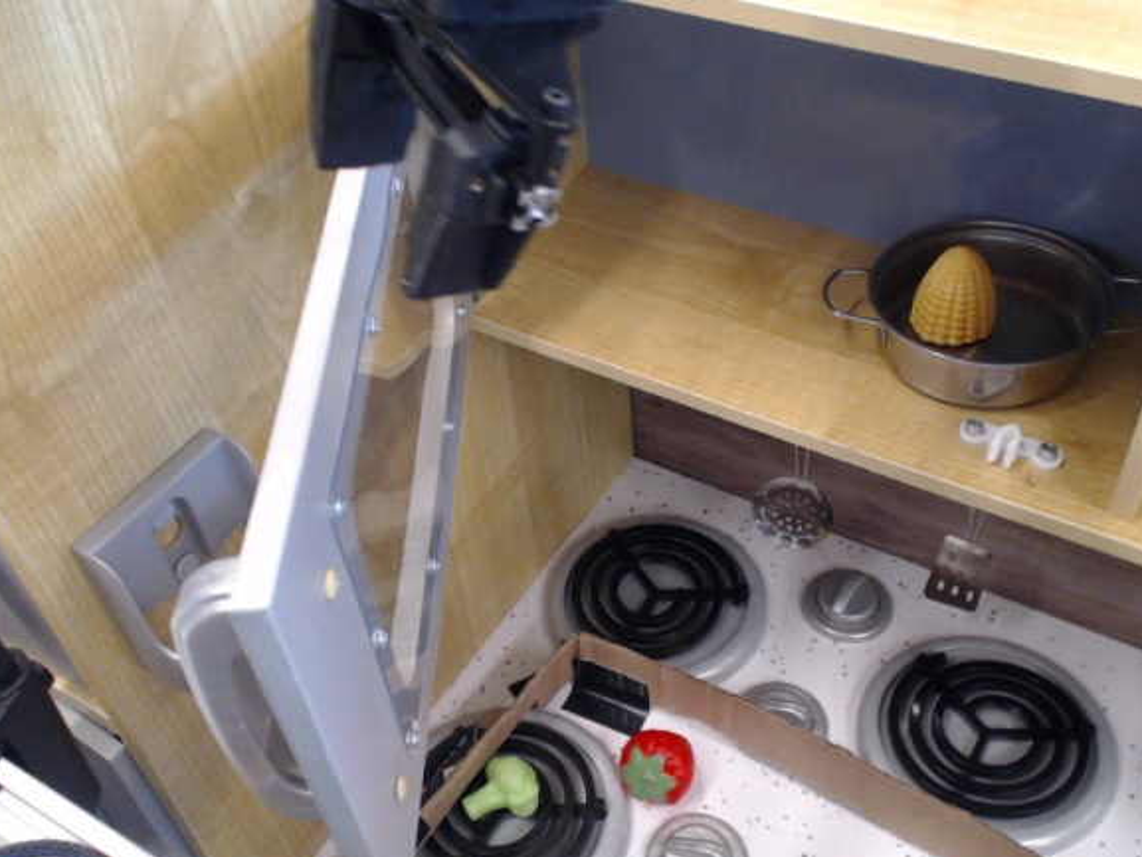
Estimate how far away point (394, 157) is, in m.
0.336
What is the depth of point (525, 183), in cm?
26.5
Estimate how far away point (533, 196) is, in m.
0.265
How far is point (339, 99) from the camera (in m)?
0.312
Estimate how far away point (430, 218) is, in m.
0.280
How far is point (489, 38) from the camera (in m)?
0.266
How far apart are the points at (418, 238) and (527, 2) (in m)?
0.059
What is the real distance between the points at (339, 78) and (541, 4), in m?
0.063
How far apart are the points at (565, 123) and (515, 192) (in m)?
0.021
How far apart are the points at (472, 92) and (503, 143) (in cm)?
2.8
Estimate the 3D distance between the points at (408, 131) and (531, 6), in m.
0.072
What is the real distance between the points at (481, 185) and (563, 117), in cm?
2.7
